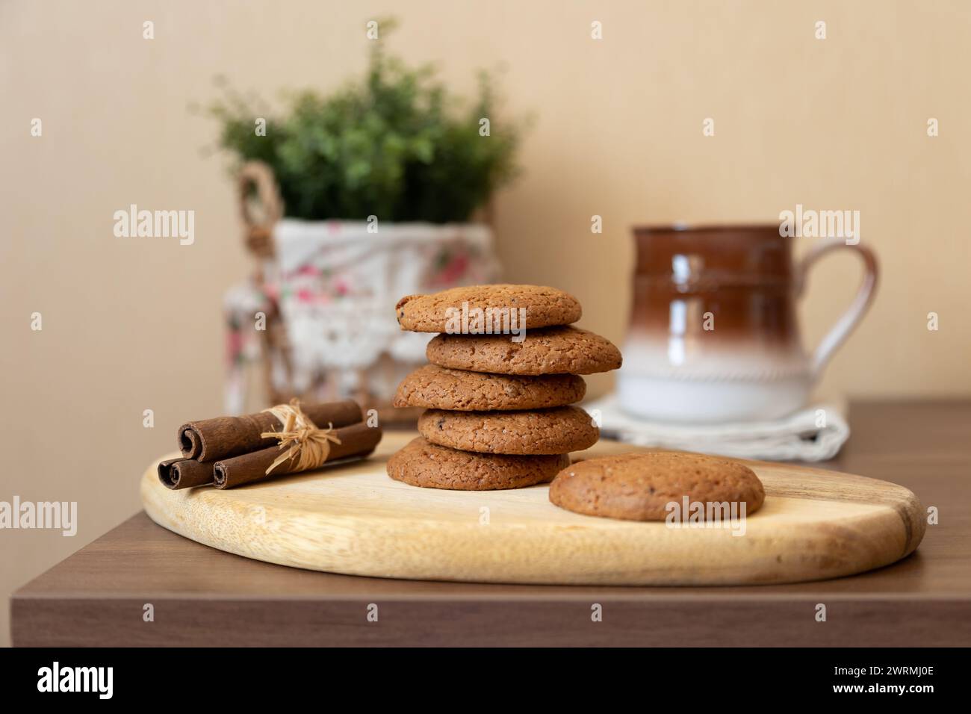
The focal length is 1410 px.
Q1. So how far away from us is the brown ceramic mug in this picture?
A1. Approximately 69.2 centimetres.

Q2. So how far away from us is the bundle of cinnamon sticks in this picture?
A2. Approximately 57.4 centimetres.

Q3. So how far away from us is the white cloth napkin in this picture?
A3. Approximately 68.0 centimetres.

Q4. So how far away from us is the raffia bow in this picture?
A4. Approximately 57.2 centimetres.

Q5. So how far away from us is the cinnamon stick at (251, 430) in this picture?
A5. Approximately 56.5 centimetres.

